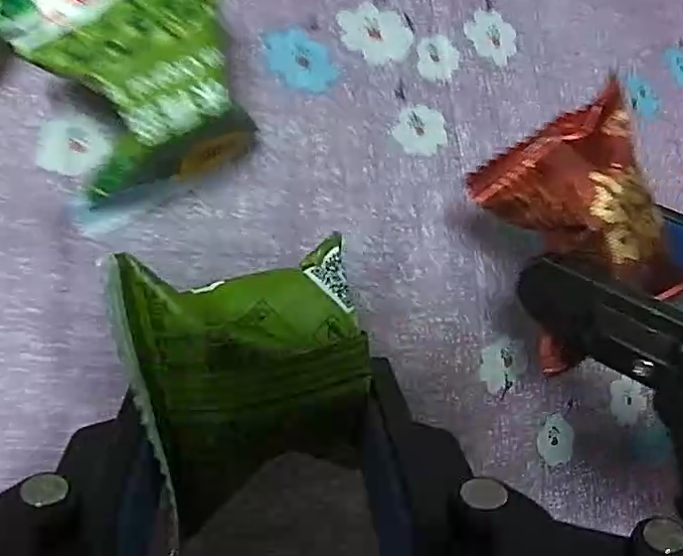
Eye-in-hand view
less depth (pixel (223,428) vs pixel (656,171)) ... pixel (223,428)
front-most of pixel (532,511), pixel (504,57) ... pixel (532,511)
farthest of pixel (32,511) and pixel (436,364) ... pixel (436,364)
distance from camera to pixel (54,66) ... 117 millimeters
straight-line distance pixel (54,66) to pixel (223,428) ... 84 millimeters
